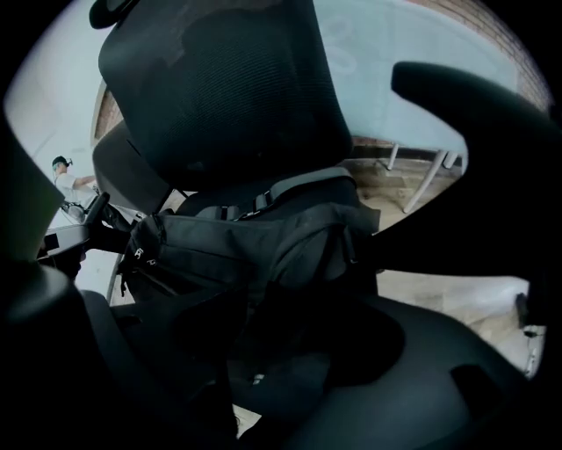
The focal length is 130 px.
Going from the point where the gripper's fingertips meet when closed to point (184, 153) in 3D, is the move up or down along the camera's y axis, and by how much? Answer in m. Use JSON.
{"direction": "up", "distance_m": 0.206}

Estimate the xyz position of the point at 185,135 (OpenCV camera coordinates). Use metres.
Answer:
(-0.186, -0.170, 0.197)

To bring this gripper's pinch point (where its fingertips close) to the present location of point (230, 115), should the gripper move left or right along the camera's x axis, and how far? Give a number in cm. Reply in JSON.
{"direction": "left", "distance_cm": 7.3}

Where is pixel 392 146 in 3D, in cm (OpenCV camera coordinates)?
(79.0, -54.2, 69.2)

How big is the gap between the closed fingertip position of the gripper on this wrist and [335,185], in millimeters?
173

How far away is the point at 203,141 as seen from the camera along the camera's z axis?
20.9cm

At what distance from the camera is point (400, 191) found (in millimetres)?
634

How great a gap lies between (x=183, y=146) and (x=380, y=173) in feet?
3.373

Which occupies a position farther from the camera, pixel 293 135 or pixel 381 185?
pixel 381 185

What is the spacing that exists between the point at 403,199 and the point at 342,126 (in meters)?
0.756

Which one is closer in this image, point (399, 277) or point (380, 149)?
point (399, 277)

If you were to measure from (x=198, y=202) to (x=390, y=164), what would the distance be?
1.092 metres

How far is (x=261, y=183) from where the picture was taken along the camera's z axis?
0.902 feet

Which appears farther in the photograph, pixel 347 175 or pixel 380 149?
pixel 380 149

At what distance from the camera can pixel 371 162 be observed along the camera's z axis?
80.4 cm

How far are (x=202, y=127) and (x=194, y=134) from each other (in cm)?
2.5

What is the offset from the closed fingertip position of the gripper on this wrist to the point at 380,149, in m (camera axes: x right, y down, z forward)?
(0.721, -0.578, 0.641)

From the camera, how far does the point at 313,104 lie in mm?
142

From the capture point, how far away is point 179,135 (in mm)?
196

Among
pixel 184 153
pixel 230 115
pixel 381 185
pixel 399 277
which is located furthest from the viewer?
pixel 381 185

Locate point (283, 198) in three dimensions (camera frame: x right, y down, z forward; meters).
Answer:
(0.003, -0.043, 0.227)

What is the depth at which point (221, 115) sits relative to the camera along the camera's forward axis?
167mm

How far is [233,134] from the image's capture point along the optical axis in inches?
7.73

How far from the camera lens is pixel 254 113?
0.537 feet

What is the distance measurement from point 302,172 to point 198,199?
0.922 feet

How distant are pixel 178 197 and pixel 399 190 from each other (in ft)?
6.221

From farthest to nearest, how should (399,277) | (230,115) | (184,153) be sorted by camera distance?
(399,277), (184,153), (230,115)
